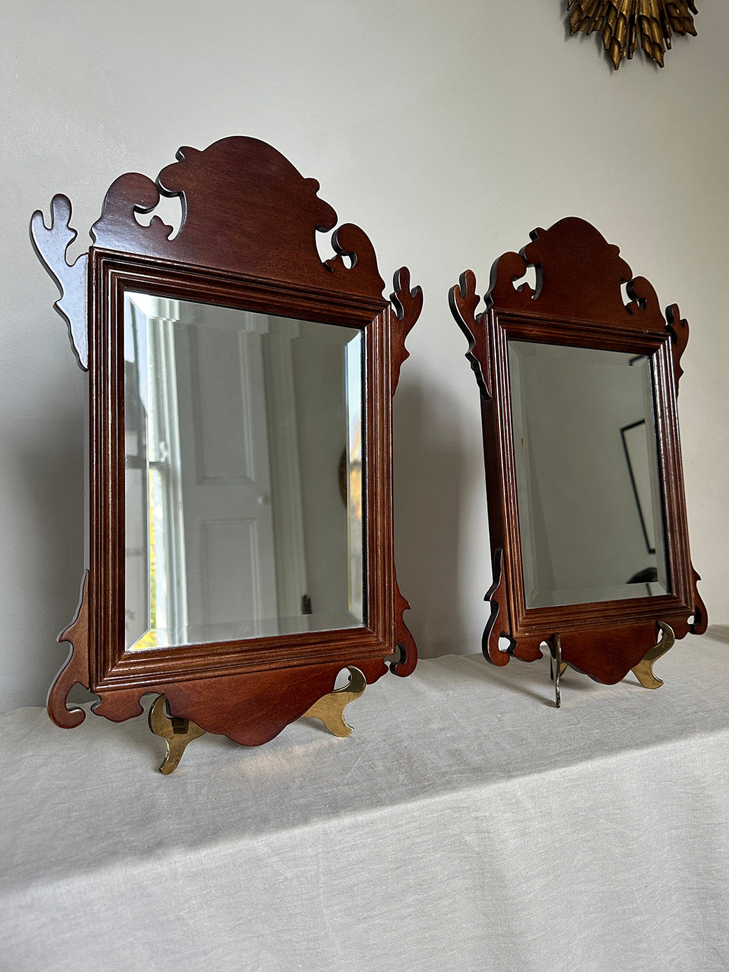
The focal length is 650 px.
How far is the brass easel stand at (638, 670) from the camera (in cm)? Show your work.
Edges: (550, 656), (674, 642)
Actual size ~ 18.9 cm
Size in pixels = sqrt((674 - 550)**2 + (656 - 642)**2) = 125 px
Distance = focal length * actual size / size in pixels = 650 * 18.9 / 125 = 98.3 cm
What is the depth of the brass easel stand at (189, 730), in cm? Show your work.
Edges: (151, 731), (365, 686)
Actual size ~ 24.8 cm
Size in pixels = sqrt((365 - 151)**2 + (731 - 686)**2) = 219 px
Distance = focal length * actual size / size in pixels = 650 * 24.8 / 219 = 73.6 cm
